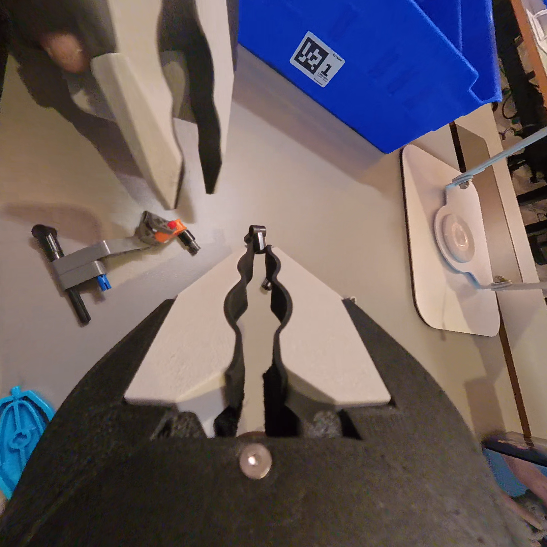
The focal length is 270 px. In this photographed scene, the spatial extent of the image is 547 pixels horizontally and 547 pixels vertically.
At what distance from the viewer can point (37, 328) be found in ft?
0.42

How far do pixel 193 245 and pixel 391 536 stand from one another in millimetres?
163

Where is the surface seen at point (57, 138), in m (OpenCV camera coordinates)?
(-0.127, -0.079, 0.151)

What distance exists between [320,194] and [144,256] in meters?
0.17

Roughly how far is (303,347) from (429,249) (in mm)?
301

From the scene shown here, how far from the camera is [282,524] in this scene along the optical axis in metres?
0.04

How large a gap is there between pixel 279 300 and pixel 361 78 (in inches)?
9.66

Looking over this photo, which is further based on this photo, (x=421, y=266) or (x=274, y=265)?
(x=421, y=266)

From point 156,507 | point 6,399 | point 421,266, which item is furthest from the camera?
point 421,266

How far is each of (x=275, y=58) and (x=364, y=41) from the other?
77 millimetres

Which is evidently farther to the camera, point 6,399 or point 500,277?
point 500,277

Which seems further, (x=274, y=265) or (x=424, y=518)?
(x=274, y=265)

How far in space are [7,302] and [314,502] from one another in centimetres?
16.1

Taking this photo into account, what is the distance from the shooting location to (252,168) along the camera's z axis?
0.724ft

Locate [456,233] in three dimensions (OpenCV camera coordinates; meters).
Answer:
(0.220, -0.049, 0.343)

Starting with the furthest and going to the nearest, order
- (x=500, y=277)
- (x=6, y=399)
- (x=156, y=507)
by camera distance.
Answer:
(x=500, y=277), (x=6, y=399), (x=156, y=507)

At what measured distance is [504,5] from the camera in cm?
162.0

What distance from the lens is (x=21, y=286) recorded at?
12.9 centimetres

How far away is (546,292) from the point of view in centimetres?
257.4

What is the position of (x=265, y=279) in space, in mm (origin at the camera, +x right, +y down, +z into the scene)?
(-7, 5, 204)

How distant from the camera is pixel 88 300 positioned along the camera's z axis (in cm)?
14.3

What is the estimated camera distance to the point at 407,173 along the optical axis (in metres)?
0.33

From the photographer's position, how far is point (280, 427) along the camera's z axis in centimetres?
18.6
